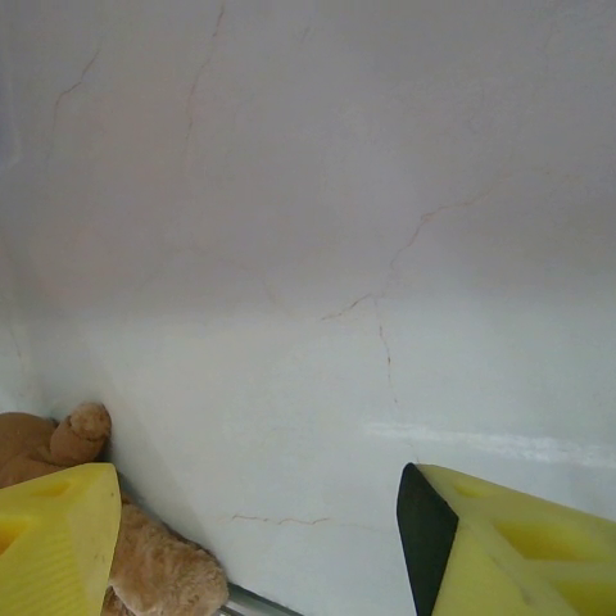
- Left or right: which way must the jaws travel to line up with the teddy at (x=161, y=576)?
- Left
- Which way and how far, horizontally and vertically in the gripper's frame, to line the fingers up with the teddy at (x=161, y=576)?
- Left: 7.6 cm; down: 28.9 cm
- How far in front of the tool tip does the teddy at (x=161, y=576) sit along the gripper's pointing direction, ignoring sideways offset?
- About 18.4 cm
